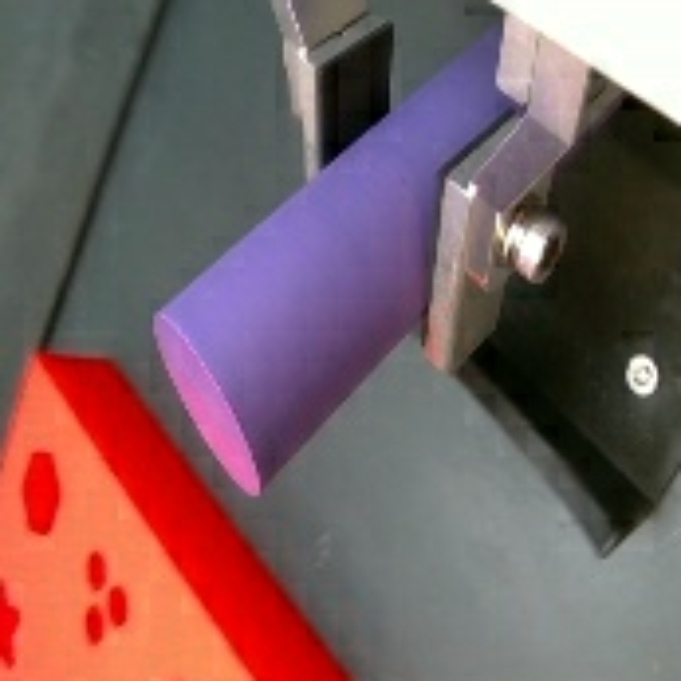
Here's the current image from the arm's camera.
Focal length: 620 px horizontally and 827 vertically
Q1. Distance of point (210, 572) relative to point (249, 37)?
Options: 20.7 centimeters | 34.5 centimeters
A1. 20.7 centimeters

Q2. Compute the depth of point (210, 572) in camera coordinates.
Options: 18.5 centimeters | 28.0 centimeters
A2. 28.0 centimeters

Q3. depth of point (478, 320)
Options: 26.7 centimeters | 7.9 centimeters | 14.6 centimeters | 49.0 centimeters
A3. 14.6 centimeters

